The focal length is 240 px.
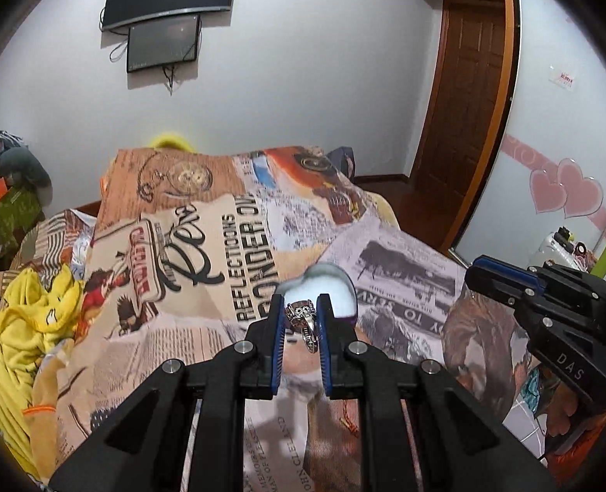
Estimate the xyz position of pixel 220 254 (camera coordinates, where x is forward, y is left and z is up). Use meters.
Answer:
(0.352, 0.126, -0.013)

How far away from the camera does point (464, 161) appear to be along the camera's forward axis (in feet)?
4.968

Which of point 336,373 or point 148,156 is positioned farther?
point 148,156

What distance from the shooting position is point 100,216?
42.0 cm

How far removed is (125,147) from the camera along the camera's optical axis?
39.96 inches

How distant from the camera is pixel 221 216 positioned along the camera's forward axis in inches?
15.92

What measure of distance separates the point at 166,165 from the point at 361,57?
1.535m

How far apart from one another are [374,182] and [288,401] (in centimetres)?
215.6

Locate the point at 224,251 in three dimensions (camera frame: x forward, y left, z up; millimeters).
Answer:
(357, 121, -9)

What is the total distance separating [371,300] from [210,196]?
0.453 m

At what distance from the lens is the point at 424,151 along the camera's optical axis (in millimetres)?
1867

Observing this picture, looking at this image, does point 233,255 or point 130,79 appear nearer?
point 233,255

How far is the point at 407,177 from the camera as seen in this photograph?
2178 mm

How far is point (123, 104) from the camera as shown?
33.59 inches

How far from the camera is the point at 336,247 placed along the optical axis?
1.288 ft

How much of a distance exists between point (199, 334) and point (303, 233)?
0.844ft

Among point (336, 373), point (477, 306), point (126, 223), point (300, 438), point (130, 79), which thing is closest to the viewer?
point (336, 373)
